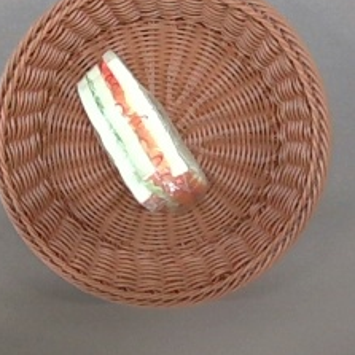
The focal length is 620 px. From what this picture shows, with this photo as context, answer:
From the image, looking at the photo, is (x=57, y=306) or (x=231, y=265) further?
(x=57, y=306)

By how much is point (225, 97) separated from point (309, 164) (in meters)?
0.097

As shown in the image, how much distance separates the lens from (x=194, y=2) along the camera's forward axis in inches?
20.97

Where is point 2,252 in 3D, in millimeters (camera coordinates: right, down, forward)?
(-174, 75, 603)

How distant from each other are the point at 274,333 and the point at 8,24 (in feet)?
1.301

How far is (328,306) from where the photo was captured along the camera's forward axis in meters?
0.623

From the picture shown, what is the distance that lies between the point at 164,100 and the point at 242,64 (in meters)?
0.077

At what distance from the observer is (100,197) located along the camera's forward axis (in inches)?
23.04

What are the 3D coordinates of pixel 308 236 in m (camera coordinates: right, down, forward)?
(0.128, 0.059, 0.610)

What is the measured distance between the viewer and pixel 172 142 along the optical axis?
0.475 m

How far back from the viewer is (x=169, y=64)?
562 millimetres

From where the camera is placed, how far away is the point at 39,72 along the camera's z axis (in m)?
0.543

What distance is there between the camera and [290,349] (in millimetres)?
630

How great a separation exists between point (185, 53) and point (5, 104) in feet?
0.541

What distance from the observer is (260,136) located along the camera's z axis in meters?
0.576

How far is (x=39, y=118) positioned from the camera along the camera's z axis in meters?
0.566

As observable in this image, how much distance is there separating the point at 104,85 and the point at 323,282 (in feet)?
0.959

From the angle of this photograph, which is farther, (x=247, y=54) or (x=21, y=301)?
(x=21, y=301)

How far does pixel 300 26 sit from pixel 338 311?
28.1 centimetres

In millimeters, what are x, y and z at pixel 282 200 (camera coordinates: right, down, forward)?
(94, 21, 564)

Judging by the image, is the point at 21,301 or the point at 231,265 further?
the point at 21,301
